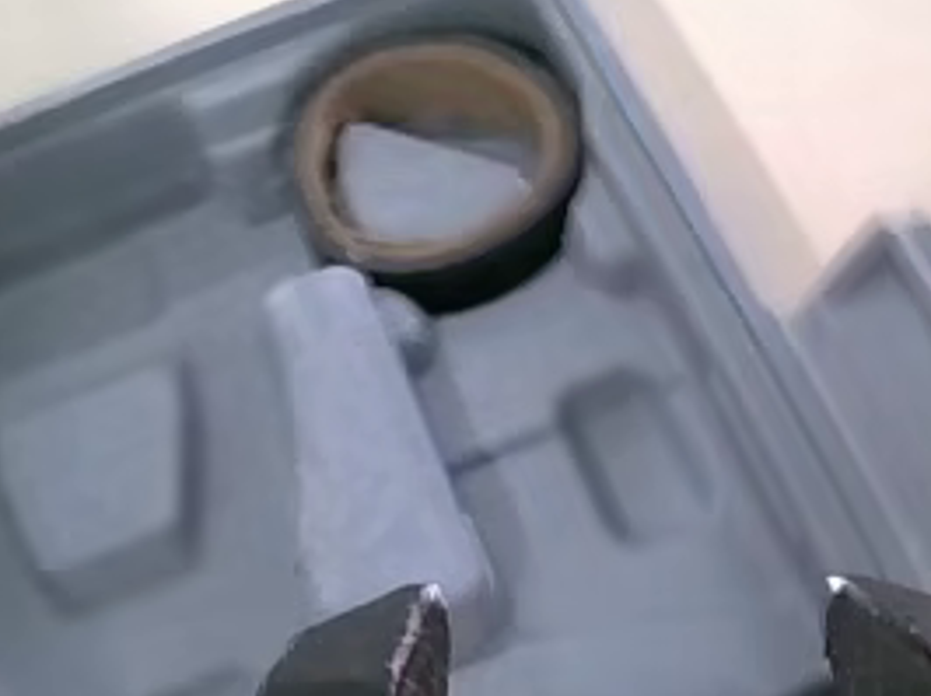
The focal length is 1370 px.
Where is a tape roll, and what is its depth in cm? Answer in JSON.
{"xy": [453, 92], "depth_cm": 19.6}
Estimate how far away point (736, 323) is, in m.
0.17
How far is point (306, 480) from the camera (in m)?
0.17
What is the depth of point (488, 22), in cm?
19.7
